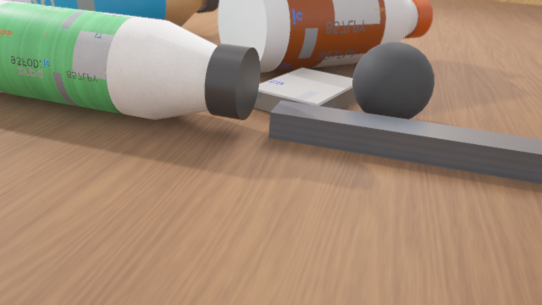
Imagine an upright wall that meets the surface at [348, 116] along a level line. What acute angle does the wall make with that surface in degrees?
90
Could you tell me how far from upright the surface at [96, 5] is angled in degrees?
6
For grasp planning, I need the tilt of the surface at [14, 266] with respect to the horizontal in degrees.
0
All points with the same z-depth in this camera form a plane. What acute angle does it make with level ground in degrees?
66
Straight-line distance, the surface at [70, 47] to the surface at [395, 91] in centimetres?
13.6
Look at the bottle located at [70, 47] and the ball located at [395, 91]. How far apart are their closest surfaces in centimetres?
4.4
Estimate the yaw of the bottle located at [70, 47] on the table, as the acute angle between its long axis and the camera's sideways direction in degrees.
17
